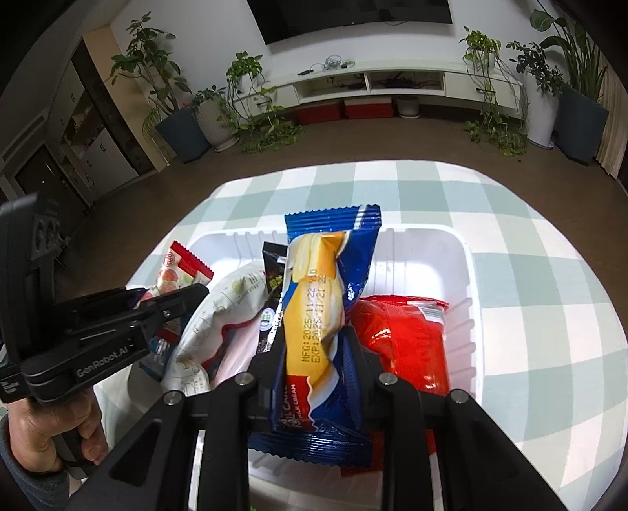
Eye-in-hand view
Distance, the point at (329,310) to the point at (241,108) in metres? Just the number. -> 1.975
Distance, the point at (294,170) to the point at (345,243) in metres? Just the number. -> 0.259
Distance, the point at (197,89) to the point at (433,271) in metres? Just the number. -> 2.344
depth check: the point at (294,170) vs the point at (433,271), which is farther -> point at (294,170)
